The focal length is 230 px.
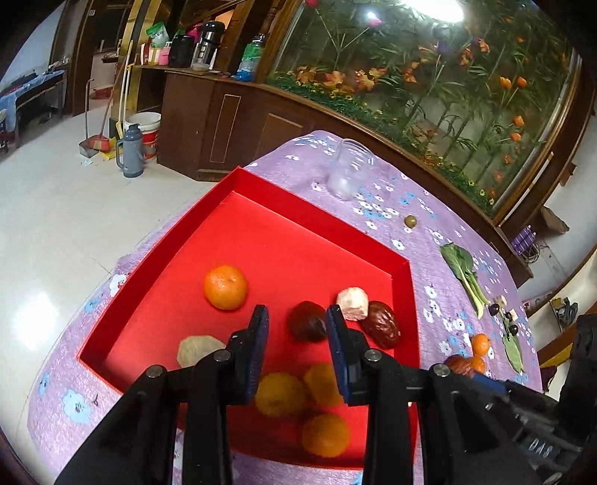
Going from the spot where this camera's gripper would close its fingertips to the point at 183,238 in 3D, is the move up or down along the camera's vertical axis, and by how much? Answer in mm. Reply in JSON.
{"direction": "up", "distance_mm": 46}

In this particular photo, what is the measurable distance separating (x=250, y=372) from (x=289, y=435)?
0.326ft

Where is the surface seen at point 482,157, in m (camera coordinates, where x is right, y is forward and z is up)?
(1.194, 1.032, 0.607)

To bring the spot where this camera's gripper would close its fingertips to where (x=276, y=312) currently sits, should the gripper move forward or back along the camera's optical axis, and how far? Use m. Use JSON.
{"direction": "forward", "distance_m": 0.056}

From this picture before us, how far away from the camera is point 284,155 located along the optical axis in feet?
1.312

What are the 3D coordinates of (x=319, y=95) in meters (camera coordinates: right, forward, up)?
(0.127, 1.092, 0.895)

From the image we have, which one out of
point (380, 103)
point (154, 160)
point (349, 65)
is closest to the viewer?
point (349, 65)

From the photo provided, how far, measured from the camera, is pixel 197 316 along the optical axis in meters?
0.154

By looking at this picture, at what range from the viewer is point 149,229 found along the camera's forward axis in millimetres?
1064

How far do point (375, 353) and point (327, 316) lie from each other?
43 mm

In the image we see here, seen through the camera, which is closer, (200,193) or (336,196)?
(336,196)

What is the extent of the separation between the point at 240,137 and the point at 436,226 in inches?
50.72

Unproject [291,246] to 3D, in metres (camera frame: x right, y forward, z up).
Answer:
(-0.006, 0.242, 0.005)

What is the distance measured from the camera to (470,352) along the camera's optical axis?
0.239m

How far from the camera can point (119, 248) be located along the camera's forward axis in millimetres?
915

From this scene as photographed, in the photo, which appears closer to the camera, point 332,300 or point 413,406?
point 413,406

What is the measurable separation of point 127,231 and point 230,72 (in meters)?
1.122

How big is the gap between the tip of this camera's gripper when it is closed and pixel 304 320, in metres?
0.036

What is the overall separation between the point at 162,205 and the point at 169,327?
1337mm

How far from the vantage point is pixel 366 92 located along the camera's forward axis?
1.027 metres

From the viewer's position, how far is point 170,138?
1.282 meters

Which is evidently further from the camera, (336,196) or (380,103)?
(380,103)

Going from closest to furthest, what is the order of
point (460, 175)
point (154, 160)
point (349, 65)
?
point (349, 65), point (460, 175), point (154, 160)

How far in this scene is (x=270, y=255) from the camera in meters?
0.222

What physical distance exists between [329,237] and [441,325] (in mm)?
204

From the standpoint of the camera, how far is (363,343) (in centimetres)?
9.0

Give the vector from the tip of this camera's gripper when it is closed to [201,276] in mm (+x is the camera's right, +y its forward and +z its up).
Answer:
(-79, 45, 14)
